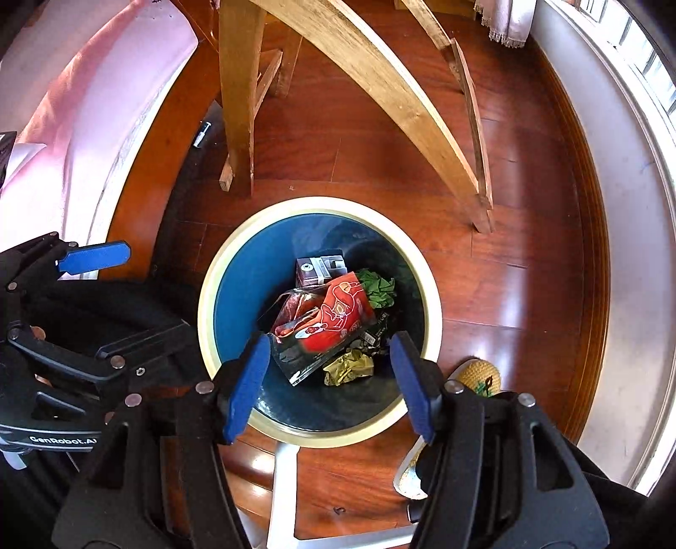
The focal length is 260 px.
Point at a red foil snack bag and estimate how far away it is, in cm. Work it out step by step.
Position in the image: (303, 343)
Edges: (277, 363), (364, 291)
Span in the image = √((364 − 277)² + (363 − 291)²) = 113 px
Actual span ≈ 14.6 cm
Depth = focal length × actual span / span in the image = 260 × 14.6 / 113 = 33.6 cm
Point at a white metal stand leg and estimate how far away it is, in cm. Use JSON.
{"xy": [287, 460], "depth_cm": 34.2}
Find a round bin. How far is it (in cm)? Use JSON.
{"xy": [252, 267], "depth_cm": 29.8}
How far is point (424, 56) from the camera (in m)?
0.546
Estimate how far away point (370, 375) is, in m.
0.361
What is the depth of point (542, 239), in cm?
40.3
